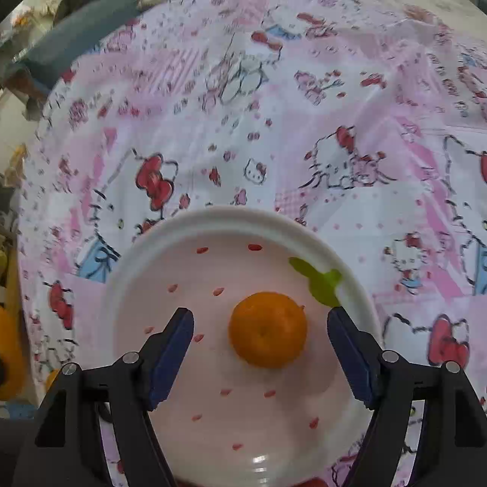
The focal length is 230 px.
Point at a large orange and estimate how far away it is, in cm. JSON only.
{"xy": [268, 326], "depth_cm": 11.6}
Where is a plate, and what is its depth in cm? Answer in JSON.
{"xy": [235, 425], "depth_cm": 12.9}
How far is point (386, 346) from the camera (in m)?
0.115
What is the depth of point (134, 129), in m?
0.202
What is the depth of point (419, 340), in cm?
10.8
